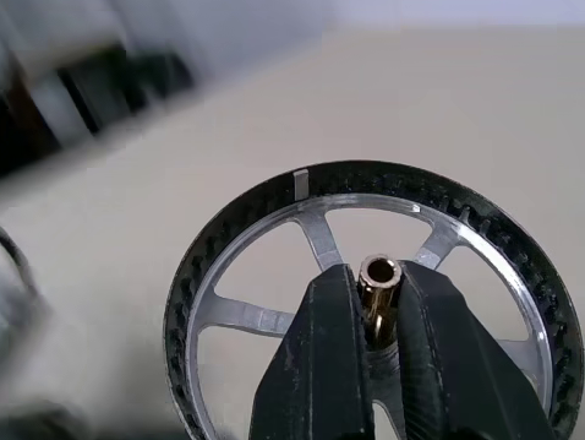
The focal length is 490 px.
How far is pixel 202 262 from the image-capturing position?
10.9 centimetres

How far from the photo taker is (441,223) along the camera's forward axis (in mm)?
108

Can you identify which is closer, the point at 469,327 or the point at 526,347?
the point at 469,327

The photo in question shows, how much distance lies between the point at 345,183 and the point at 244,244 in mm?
28

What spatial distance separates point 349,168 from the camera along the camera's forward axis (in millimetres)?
112

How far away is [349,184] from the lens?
0.370 feet

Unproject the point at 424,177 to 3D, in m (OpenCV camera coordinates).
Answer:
(0.030, -0.010, 0.109)

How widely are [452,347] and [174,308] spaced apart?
62mm

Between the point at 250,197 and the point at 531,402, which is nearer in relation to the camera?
the point at 531,402

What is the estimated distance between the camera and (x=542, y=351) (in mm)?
97

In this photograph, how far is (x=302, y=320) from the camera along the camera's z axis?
74 mm

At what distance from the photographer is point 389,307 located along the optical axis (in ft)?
0.29

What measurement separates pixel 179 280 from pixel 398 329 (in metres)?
0.05

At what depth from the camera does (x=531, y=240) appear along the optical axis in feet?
0.33

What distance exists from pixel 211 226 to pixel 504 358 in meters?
0.07

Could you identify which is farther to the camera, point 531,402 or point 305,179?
point 305,179

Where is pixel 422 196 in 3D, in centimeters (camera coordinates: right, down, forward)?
(3.0, -0.5, 10.9)

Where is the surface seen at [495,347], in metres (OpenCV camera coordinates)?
(0.029, 0.018, 0.068)

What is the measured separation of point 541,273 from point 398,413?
4.3cm

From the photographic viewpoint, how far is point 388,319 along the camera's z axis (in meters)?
0.09
